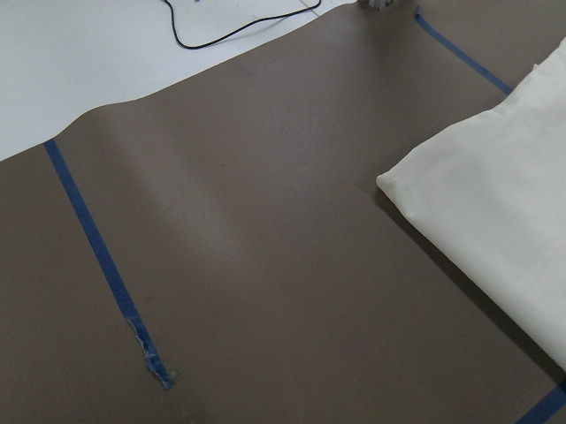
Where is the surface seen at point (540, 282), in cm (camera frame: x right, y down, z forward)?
(18.8, 5.0, 30.0)

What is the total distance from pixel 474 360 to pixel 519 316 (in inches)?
1.80

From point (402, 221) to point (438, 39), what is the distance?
0.235 metres

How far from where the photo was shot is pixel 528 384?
0.269m

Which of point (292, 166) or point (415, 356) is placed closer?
point (415, 356)

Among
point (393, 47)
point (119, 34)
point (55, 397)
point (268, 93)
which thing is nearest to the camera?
point (55, 397)

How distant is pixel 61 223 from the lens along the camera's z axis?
13.32 inches

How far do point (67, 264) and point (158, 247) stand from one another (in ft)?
0.231

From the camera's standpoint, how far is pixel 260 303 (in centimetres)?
30.2

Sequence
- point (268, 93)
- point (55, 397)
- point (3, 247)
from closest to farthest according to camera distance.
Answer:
point (55, 397)
point (3, 247)
point (268, 93)

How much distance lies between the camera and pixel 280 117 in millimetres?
394

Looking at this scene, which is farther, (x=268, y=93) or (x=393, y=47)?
(x=393, y=47)

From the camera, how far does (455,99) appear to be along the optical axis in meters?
0.401

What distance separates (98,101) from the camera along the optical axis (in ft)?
1.823

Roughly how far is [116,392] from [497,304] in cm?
27.0

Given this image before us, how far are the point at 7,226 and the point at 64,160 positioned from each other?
74 millimetres

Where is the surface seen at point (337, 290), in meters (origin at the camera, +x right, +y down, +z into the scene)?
(0.040, 0.057, 0.306)

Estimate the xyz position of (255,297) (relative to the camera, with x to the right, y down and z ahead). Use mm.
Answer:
(-21, 61, 305)

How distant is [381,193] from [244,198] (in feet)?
0.381

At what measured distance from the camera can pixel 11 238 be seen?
332 millimetres

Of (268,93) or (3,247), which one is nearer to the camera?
(3,247)

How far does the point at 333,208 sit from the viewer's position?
1.122 feet

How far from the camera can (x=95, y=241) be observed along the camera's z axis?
1.081ft
